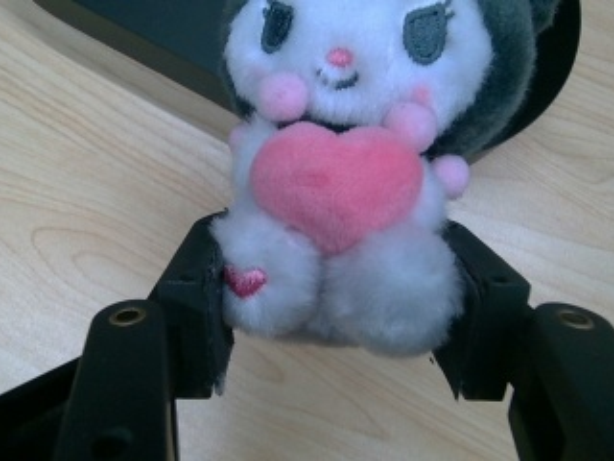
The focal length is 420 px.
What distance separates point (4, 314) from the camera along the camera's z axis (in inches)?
6.70

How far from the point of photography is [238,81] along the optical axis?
8.1cm

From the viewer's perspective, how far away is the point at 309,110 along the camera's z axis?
0.07 m

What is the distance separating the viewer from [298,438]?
0.565ft

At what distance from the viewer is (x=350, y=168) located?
66 mm

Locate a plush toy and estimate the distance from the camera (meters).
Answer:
(346, 173), 0.065 meters

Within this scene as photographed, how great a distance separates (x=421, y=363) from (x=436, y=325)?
120 mm

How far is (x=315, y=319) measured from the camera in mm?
76

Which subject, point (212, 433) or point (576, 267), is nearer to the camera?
point (212, 433)

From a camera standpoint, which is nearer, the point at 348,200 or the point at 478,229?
the point at 348,200

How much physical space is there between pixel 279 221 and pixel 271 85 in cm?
2.5

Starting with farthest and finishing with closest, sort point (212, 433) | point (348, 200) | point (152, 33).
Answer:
point (152, 33) > point (212, 433) > point (348, 200)

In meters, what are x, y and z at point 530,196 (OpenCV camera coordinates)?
(0.107, -0.016, 0.203)

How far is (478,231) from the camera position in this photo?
0.646 feet

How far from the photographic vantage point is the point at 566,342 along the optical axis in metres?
0.06

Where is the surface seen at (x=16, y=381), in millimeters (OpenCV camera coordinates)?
(-119, 62, 166)

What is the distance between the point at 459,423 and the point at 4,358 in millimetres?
193
